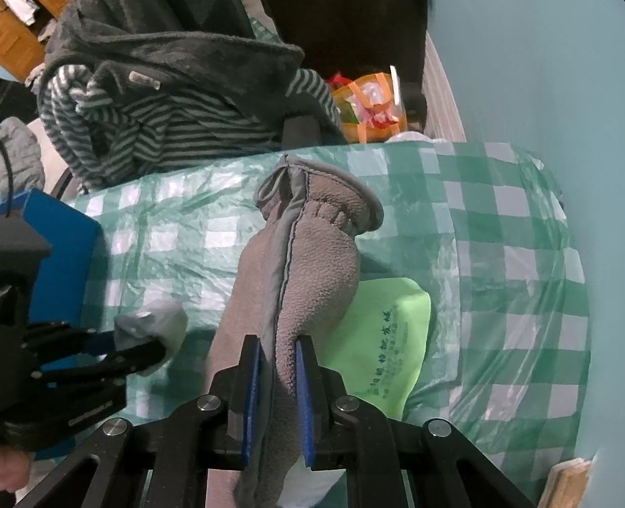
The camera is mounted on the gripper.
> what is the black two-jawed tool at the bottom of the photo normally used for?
gripping and picking things up
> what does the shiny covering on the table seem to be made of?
it seems to be made of thin plastic.
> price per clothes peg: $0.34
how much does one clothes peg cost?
one clothes peg costs $0.34.
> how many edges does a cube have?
a cube has 12 edges.
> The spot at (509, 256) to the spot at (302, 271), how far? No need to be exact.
20 cm
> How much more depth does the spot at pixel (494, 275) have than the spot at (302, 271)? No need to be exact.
Close to 9 cm.
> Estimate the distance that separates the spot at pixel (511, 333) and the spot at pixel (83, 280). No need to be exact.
Around 45 cm.
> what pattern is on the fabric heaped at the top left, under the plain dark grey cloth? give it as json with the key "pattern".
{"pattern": "stripes"}
